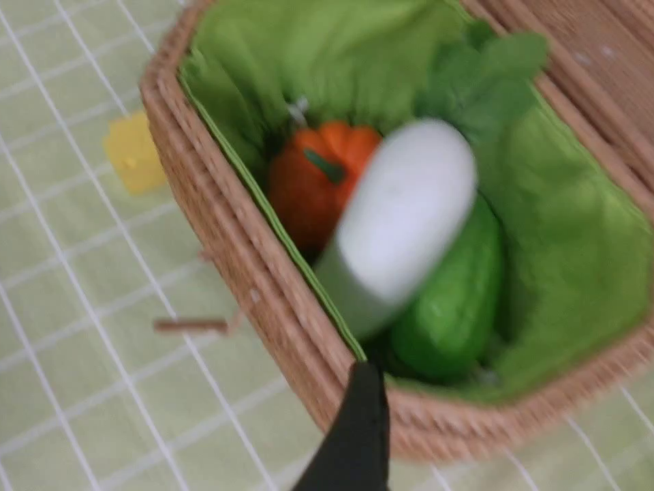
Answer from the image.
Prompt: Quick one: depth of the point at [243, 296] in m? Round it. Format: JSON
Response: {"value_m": 0.33}

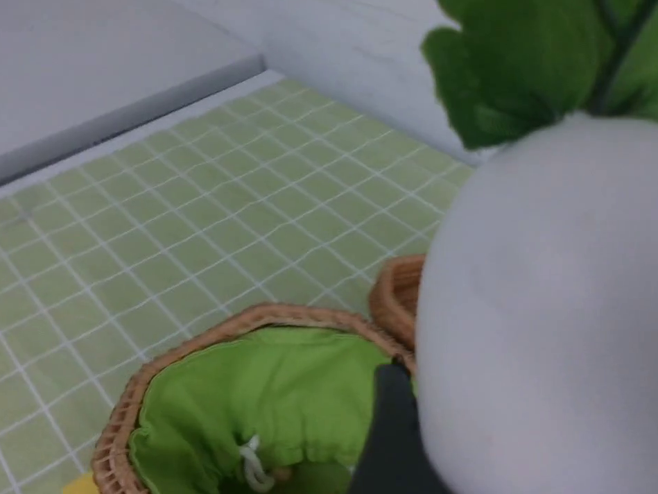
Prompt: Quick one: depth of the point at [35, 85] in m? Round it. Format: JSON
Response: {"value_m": 0.80}

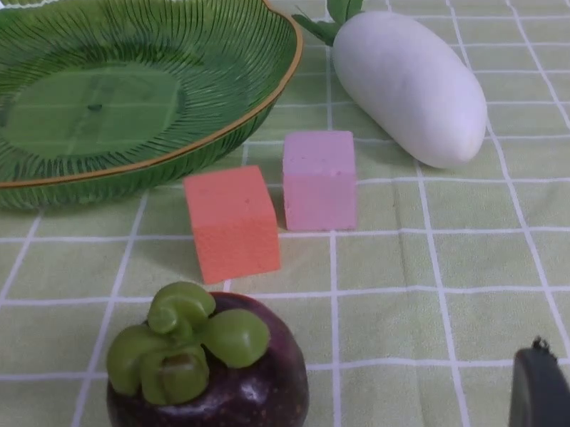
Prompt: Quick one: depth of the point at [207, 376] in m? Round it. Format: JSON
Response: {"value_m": 0.19}

